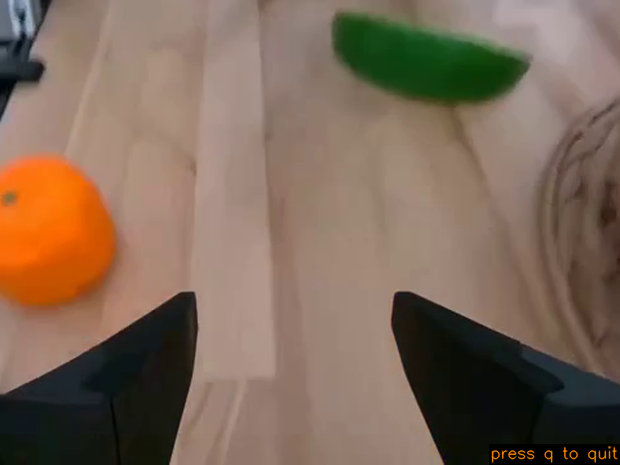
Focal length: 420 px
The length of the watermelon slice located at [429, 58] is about 13.6 cm.
